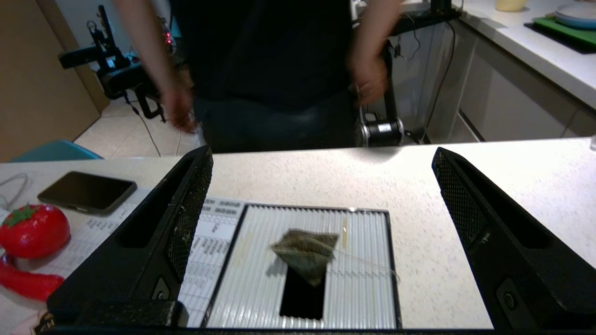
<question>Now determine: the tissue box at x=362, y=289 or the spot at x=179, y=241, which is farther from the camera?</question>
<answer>tissue box at x=362, y=289</answer>
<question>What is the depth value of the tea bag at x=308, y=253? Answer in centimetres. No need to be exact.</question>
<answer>23</answer>
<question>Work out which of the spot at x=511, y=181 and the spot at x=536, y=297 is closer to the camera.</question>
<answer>spot at x=536, y=297</answer>
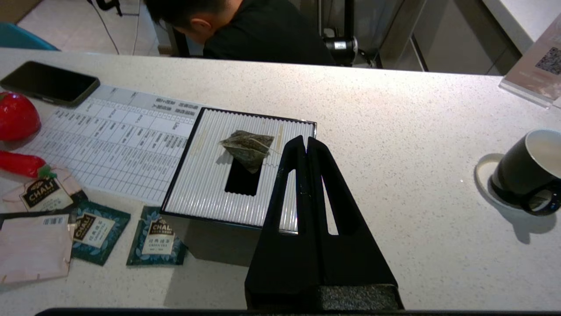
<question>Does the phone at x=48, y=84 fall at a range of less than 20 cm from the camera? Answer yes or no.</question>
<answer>No</answer>
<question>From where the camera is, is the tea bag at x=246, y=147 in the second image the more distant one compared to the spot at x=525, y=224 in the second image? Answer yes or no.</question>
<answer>No</answer>
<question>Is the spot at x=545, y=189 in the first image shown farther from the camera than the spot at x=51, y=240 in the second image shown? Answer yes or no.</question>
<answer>Yes</answer>
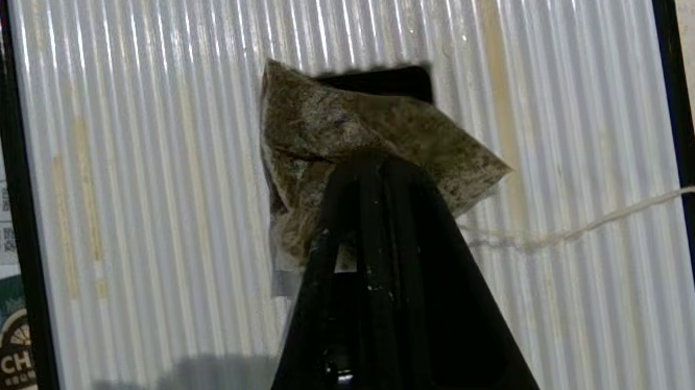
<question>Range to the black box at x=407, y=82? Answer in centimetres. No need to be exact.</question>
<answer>14</answer>
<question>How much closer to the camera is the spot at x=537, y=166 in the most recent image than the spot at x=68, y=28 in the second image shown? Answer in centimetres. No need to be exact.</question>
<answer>179</answer>
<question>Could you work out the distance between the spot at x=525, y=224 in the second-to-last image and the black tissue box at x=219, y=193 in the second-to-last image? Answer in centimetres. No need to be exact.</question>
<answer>46</answer>
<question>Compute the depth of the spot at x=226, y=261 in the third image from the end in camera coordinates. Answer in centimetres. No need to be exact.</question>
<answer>25</answer>
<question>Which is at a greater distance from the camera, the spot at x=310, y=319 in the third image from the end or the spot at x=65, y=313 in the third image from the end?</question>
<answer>spot at x=310, y=319 in the third image from the end</answer>
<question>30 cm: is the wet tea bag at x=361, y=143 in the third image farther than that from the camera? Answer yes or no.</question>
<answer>No</answer>
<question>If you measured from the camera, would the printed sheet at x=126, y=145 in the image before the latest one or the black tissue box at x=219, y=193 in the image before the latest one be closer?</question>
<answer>black tissue box</answer>
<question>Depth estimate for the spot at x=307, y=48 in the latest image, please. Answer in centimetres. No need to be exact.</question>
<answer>13</answer>
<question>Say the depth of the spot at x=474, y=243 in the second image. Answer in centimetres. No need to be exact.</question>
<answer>41</answer>
